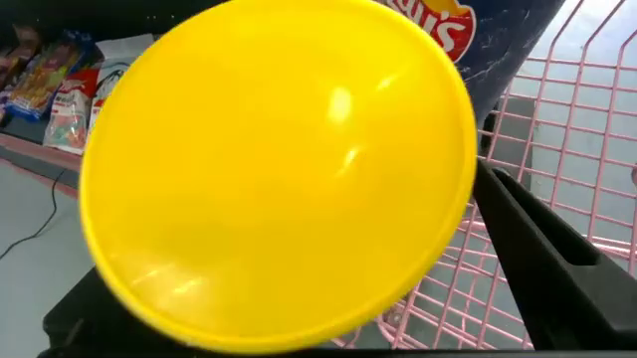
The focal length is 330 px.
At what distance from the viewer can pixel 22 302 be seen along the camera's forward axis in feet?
3.809

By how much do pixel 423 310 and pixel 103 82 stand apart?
78.8 cm

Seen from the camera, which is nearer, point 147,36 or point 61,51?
point 147,36

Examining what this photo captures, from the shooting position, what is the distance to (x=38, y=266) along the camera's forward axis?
1.210 metres

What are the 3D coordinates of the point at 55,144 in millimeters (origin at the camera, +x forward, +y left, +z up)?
(630, 501, 68)

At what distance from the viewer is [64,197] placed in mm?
1293

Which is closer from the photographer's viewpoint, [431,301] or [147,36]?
[147,36]

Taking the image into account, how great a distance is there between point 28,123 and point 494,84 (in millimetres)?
892

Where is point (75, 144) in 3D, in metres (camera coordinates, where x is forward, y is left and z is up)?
(0.605, 0.445, 0.066)

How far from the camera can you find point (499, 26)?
4.27 inches

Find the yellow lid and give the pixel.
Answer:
(279,170)

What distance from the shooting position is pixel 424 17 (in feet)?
0.377

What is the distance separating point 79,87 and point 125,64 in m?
0.108

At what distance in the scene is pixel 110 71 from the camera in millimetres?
598

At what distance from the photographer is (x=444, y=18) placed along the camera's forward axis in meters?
0.111

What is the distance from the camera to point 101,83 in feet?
1.958
